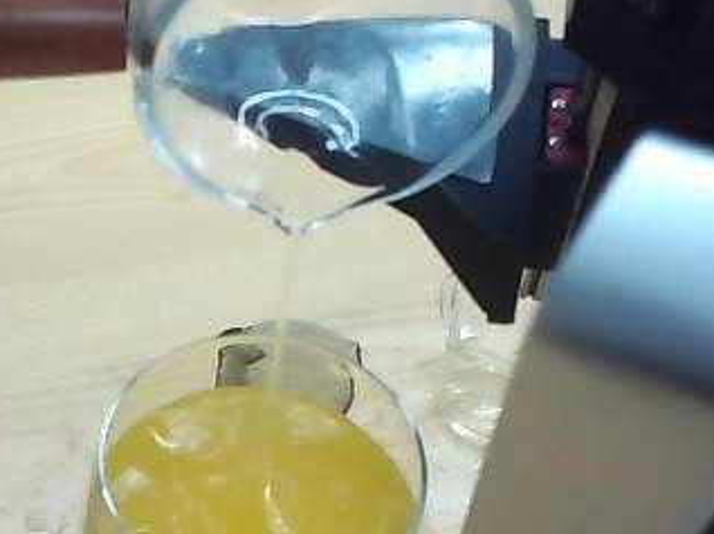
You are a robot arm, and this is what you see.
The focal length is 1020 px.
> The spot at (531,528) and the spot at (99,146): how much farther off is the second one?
45.5 centimetres.
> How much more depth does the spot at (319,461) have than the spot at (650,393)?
11.4 centimetres.
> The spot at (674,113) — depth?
15.6 centimetres.
